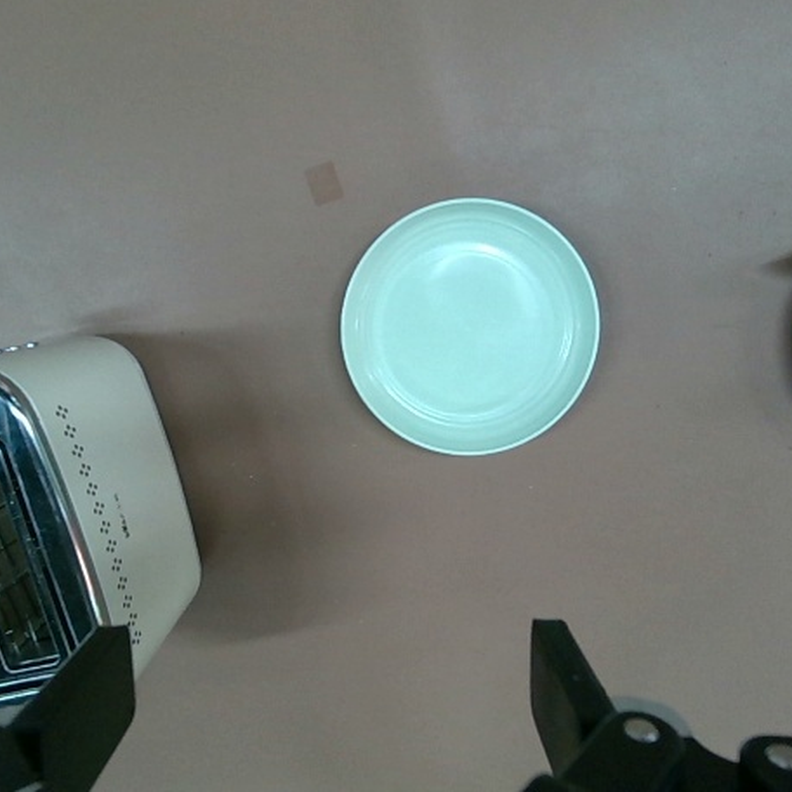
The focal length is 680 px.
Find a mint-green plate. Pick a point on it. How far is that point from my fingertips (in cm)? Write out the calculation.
Where the fingertips would meet: pixel (336, 637), depth ≈ 16.4 cm
Mint-green plate: pixel (469, 329), depth ≈ 53.7 cm
Forward = object depth − fingertip depth = 53.7 − 16.4 = 37.3 cm
Right of the fingertips ≈ 8.3 cm
Down from the fingertips ≈ -10.5 cm
Straight-line distance = √(forward² + right² + down²) = √(37.3² + 8.3² + (-10.5)²) = 39.6 cm
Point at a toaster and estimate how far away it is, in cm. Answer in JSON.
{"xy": [113, 495], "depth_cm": 45.1}
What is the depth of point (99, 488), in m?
0.44
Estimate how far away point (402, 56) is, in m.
0.51
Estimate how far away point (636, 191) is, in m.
0.52
